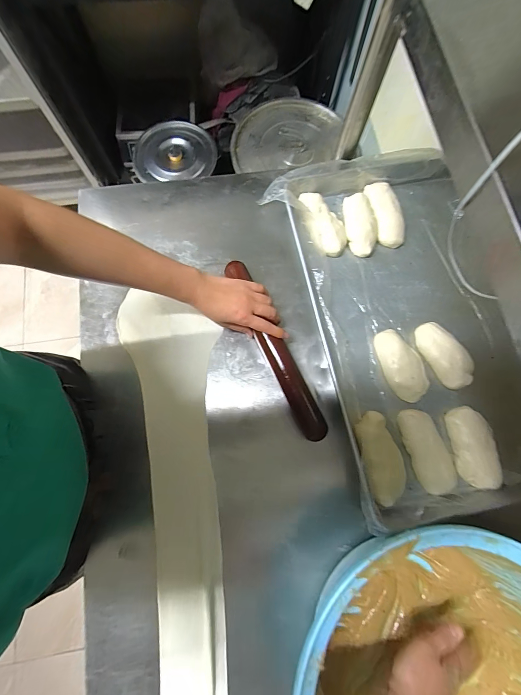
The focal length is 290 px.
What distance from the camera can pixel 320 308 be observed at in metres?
0.49

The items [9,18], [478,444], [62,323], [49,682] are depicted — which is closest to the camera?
[478,444]

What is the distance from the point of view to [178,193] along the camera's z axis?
0.58 m

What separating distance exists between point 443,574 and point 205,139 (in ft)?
4.80

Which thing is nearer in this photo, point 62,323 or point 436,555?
point 436,555

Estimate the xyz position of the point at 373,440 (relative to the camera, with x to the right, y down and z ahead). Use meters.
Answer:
(0.176, 0.144, 0.458)

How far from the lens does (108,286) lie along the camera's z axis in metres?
0.53

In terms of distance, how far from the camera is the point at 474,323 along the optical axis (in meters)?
0.52

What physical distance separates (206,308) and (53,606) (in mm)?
1410

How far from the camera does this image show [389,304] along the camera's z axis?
0.54m

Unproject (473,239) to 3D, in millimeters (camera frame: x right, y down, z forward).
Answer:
(364, -185, 505)

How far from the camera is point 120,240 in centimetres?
35.8

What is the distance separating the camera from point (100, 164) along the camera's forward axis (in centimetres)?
132.2

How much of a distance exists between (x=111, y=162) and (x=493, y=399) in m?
1.66

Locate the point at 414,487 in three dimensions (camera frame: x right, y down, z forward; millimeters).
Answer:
(242, 219, 463)

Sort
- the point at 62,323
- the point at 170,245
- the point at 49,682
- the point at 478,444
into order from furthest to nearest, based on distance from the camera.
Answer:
the point at 62,323
the point at 49,682
the point at 170,245
the point at 478,444

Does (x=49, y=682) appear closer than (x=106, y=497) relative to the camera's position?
No

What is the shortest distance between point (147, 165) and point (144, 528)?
1.27 m

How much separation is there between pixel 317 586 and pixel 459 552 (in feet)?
0.68

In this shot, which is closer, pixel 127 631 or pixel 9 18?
pixel 127 631

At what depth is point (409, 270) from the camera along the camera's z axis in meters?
0.55

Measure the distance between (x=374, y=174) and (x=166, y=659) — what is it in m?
0.82

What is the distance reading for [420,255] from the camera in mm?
559
